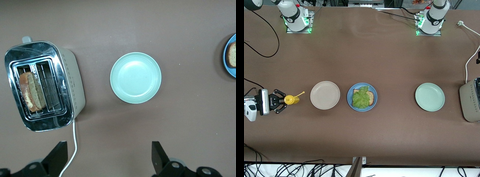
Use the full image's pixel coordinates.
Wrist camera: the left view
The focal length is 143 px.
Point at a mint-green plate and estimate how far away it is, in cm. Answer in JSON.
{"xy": [135, 77], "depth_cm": 56.9}
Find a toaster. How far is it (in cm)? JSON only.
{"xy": [44, 87], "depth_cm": 40.6}
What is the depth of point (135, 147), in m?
0.620
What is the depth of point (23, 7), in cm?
52.6
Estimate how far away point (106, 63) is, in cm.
56.6
